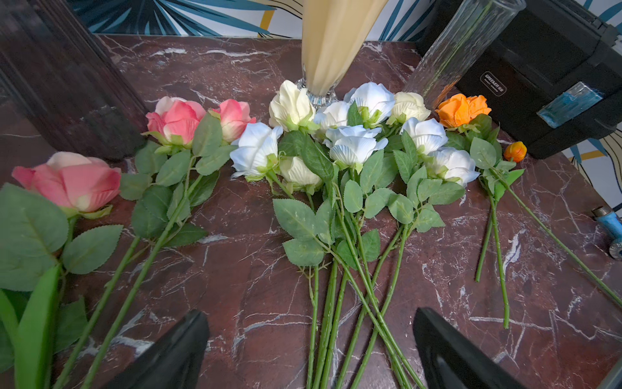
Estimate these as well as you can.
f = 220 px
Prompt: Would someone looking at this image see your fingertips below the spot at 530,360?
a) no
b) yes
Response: a

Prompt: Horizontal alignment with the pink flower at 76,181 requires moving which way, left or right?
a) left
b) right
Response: a

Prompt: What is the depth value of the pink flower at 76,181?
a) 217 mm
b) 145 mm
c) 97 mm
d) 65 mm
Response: a

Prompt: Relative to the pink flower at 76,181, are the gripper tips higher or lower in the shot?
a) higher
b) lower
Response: b

